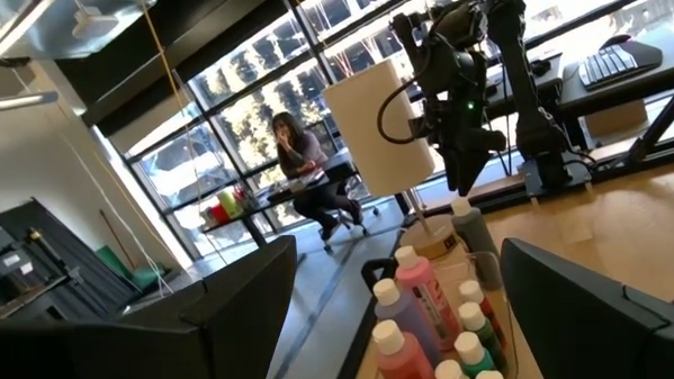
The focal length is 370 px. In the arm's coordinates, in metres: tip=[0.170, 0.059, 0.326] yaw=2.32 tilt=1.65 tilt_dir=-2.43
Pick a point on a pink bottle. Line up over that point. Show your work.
Pink bottle: pixel (413, 274)
Going straight down, the gripper lands: below the picture
Offset right in the picture ~ -0.031 m
Offset up in the picture ~ 0.347 m
Picture right, in the arm's axes = (cos(yaw), sin(yaw)) = (cos(2.32), sin(2.32)) = (-0.681, 0.732)
Picture up, in the arm's axes = (-sin(yaw), cos(yaw)) = (-0.732, -0.681)
Move = offset right * picture right + offset up * picture up = -0.031 * (-0.681, 0.732) + 0.347 * (-0.732, -0.681) = (-0.233, -0.259) m
Goal = tip + move = (0.170, 0.059) + (-0.233, -0.259) = (-0.063, -0.200) m
Length of the move = sqrt((-0.233)**2 + (-0.259)**2) = 0.348 m
Lined up before moving (within 0.02 m)? 0.348 >= 0.02, so no
